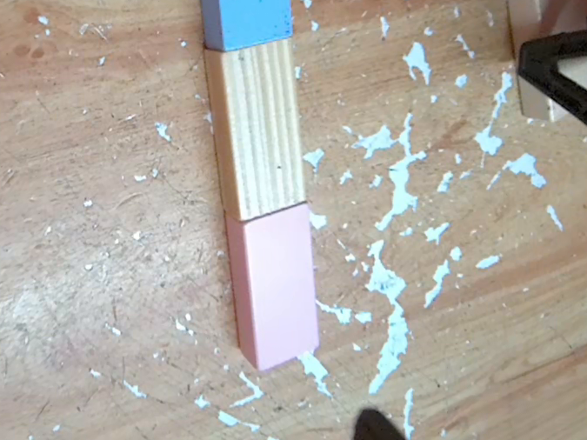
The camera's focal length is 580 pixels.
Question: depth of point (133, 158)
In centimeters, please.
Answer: Somewhere near 20.3 cm.

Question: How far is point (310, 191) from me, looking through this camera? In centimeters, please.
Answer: Roughly 25.3 cm from the viewpoint.

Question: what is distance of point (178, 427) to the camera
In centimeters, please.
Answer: Depth: 25.0 cm.

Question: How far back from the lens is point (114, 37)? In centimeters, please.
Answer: It's 18.5 cm away.

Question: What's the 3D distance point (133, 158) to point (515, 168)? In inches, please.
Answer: They're about 7.8 in apart.

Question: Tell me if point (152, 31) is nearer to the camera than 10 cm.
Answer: no

